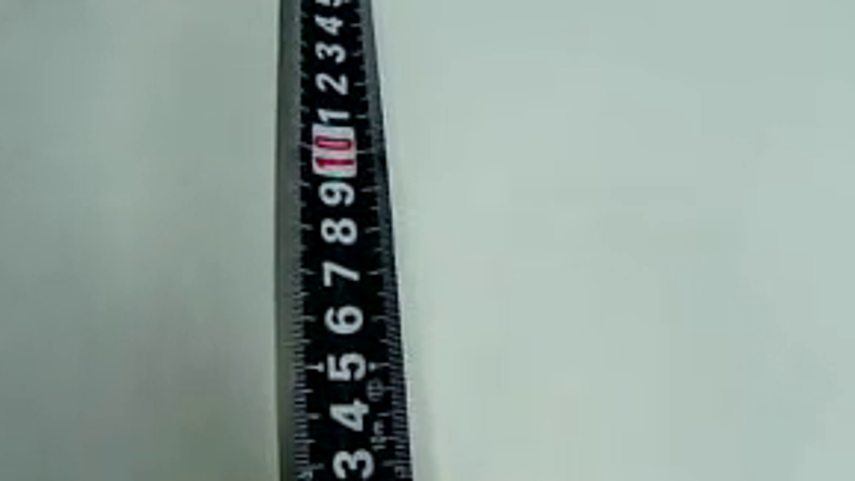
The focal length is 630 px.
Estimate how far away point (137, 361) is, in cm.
14.0
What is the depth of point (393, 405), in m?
0.123
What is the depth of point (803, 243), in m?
0.145
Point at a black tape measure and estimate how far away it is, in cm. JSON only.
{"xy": [349, 447], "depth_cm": 12.0}
